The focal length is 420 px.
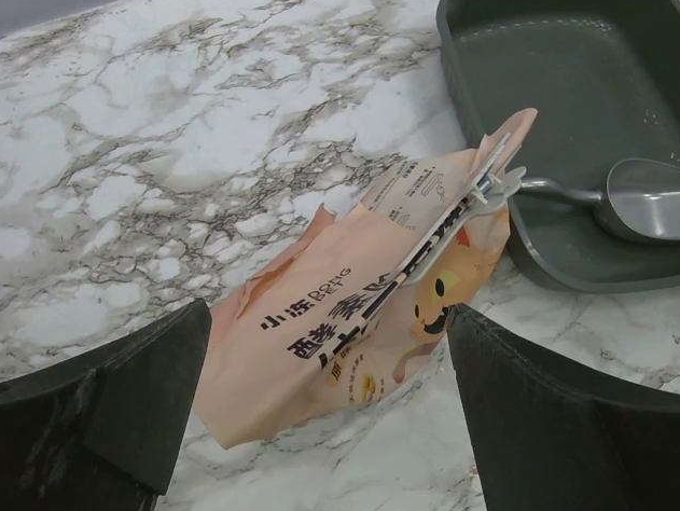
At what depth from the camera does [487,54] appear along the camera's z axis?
1.573 feet

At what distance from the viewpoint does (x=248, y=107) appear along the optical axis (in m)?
0.45

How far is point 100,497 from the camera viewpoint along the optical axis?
0.09 m

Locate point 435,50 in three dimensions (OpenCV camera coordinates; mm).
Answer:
(111, -237, 485)

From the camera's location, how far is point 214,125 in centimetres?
44.6

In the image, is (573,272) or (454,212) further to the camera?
(573,272)

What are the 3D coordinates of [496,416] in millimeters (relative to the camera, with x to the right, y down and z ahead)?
(39, 40, 103)

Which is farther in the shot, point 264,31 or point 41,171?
point 264,31

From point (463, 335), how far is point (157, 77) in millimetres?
468

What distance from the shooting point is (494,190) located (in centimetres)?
23.9

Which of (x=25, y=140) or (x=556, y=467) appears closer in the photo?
(x=556, y=467)

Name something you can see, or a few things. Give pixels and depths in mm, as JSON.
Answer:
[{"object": "clip", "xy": [471, 206], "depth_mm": 233}]

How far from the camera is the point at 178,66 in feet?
1.55

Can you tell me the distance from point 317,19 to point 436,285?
0.38m

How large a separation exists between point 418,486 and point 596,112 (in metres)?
0.42

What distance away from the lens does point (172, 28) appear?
0.49 m

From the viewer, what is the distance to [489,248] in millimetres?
301

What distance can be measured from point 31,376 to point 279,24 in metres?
0.51
